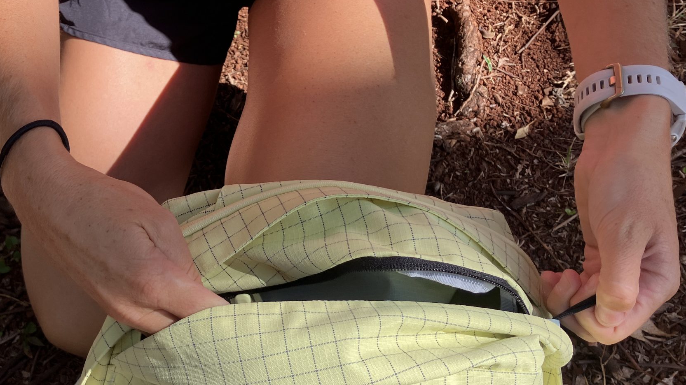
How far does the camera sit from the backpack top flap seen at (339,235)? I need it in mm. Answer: ~524 millimeters
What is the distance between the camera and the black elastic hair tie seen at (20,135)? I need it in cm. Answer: ~58.2 centimeters
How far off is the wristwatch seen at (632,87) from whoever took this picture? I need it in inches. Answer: ~22.0 inches
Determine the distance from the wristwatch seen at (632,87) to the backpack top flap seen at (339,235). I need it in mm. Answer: ~201 millimeters
